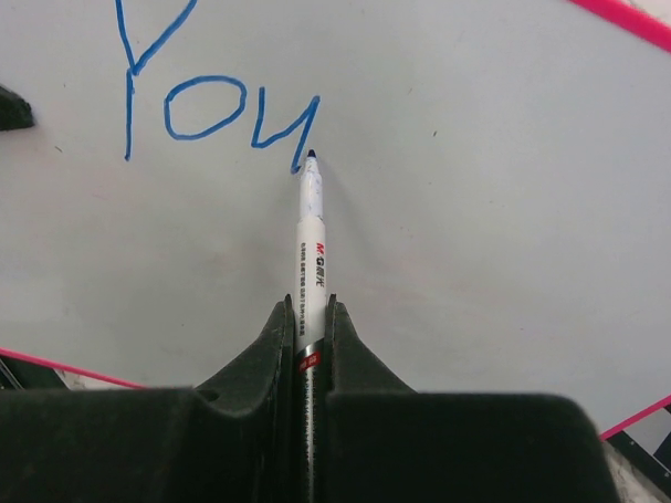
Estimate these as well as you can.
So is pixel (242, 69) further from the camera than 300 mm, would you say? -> Nope
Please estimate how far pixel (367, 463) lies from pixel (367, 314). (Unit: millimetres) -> 192
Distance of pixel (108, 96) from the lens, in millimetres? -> 156
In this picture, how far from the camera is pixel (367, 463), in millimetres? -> 29
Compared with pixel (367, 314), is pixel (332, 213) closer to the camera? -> Yep
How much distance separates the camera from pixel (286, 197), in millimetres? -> 177
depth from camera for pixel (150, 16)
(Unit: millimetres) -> 136
